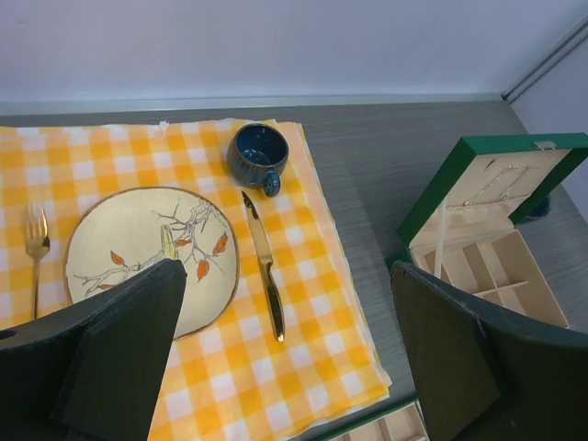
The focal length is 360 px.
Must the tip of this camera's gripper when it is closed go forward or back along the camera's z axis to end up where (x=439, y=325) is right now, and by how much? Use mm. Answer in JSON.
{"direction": "back", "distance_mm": 48}

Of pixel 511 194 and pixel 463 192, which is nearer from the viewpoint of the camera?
pixel 463 192

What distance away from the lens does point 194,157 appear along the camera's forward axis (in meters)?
0.525

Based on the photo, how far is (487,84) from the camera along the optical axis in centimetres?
83.9

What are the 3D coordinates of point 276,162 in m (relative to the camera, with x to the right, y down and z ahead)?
(-0.027, -0.088, 0.529)

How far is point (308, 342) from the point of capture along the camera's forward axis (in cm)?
45.9

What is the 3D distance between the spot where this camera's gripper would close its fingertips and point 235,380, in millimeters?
317

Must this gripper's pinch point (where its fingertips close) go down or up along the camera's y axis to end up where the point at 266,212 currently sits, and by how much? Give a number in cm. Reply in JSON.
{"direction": "up", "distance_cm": 3.2}

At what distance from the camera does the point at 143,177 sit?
0.487 m

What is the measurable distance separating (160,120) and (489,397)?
0.555 meters

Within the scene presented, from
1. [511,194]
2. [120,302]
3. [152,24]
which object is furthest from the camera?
[511,194]

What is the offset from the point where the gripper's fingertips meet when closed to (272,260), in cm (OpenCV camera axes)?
(-2.7, 3.4, 34.5)

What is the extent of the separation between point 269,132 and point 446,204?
268mm

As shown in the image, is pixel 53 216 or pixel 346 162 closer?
pixel 53 216

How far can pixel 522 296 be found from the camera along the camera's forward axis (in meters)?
0.589

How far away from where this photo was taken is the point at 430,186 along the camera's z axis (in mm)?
450

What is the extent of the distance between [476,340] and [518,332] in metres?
0.010

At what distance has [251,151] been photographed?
1.757 ft

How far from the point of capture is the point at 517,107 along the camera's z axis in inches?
34.94

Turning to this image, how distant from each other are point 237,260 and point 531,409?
407mm

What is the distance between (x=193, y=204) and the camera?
0.477 m

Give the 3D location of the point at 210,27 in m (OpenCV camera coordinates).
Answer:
(-0.114, -0.264, 0.484)

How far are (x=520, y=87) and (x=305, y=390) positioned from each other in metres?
0.870

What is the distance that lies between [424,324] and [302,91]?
60.8 cm

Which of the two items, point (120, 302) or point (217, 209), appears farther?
point (217, 209)

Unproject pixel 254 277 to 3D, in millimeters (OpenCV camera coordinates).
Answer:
(-53, 72, 476)

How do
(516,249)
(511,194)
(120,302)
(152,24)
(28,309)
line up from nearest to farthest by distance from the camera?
(120,302) → (28,309) → (152,24) → (511,194) → (516,249)
